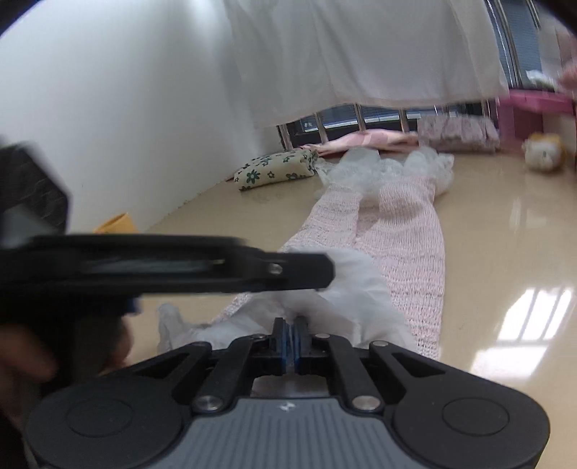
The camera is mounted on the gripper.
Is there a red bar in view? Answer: Nope.
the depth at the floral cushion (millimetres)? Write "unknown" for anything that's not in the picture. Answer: 529 millimetres.
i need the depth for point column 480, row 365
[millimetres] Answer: 109 millimetres.
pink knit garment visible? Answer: Yep.
